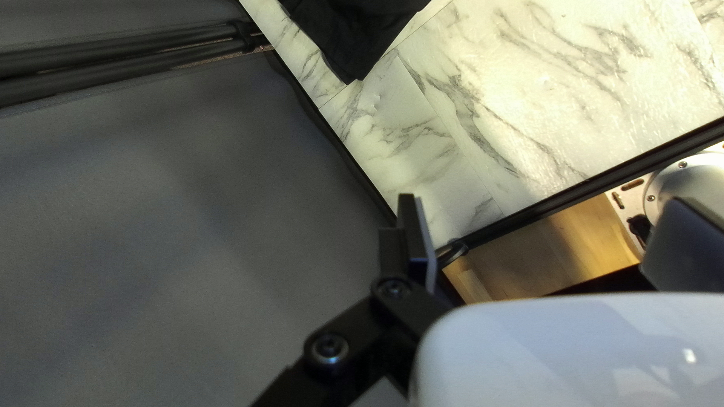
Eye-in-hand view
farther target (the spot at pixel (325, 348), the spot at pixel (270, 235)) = spot at pixel (270, 235)
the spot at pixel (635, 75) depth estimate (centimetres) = 50.9
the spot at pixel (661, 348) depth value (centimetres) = 7.2
